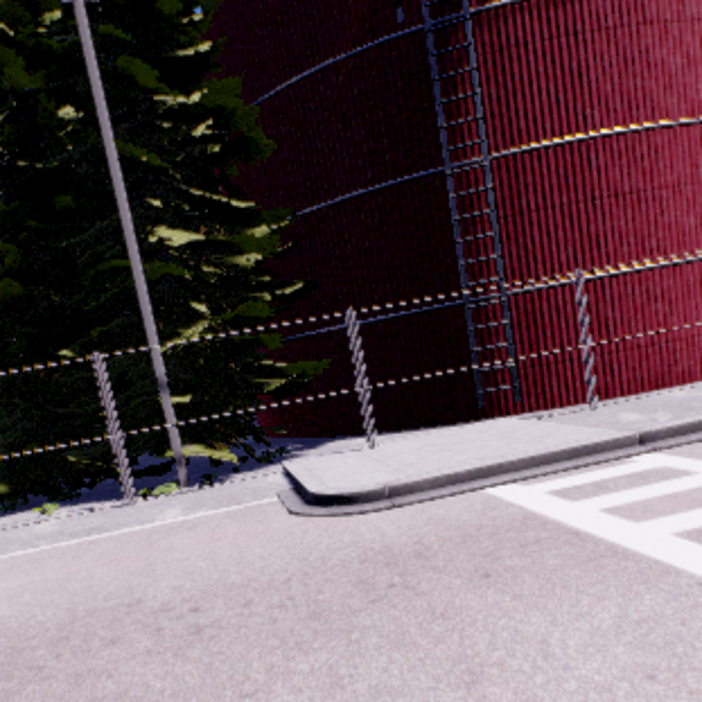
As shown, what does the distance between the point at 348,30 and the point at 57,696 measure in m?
17.1

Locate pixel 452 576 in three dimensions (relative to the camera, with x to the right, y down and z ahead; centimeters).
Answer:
(102, 228, 697)

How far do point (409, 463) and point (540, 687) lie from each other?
8.24 metres

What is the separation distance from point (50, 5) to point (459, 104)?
12.5 meters

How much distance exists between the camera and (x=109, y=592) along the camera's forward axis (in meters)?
8.51

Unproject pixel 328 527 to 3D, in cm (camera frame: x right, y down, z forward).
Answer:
(-33, 255, 1004)

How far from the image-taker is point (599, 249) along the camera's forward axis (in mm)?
17956

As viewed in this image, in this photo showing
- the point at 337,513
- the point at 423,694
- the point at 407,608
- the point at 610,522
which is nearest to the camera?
the point at 423,694

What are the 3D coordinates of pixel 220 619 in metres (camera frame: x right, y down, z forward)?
(-1.31, 2.70, 6.83)

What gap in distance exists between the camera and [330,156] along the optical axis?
1958cm

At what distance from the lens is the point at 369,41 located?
18851 millimetres

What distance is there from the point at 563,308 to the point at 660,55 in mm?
5974

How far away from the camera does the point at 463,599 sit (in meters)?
6.29

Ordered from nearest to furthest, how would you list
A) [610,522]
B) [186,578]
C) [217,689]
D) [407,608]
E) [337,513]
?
[217,689] → [407,608] → [610,522] → [186,578] → [337,513]

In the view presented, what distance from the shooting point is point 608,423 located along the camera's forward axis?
1471 centimetres

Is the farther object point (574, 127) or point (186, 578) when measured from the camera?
point (574, 127)

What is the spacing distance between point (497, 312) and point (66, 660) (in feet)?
45.3

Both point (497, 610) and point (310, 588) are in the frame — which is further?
point (310, 588)

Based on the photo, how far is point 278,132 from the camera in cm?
2056

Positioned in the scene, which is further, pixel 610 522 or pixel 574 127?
pixel 574 127

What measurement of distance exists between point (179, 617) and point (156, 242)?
1142cm

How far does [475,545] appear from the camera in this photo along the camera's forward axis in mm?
7940

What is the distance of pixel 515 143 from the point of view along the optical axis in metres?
18.0
